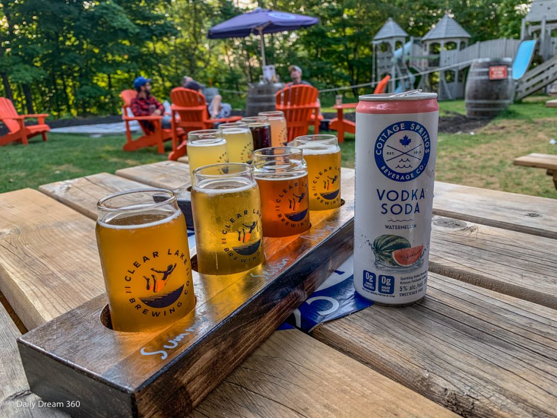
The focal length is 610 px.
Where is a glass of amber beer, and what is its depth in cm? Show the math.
Location: (144, 259)
Endpoints: (136, 190), (153, 329)
Size in the image = √((153 − 136)² + (329 − 190)²) = 140 px
True size ≈ 9.4 cm
Depth = focal length × true size / size in the image = 610 × 9.4 / 140 = 41.0 cm
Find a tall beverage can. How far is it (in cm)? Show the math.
Location: (394, 195)
Endpoints: (389, 304), (398, 93)
Size in the image = √((398 − 389)² + (304 − 93)²) = 211 px
True size ≈ 14.6 cm
Depth = focal length × true size / size in the image = 610 × 14.6 / 211 = 42.2 cm
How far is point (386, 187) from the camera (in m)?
0.422
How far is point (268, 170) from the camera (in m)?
0.451
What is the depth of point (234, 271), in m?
0.432
